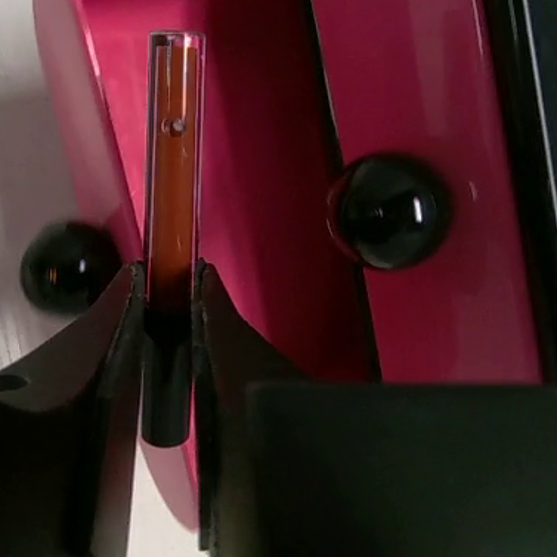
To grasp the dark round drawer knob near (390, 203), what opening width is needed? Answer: That'd be about 2.9 cm.
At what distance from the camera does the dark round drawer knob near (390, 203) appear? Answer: 13.9 cm, roughly.
